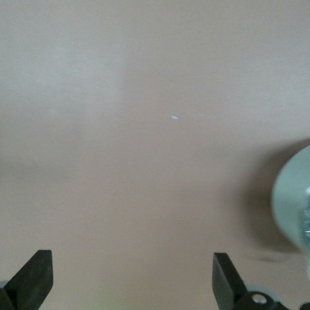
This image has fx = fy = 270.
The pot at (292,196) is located 422 millimeters from the end effector's fingertips.
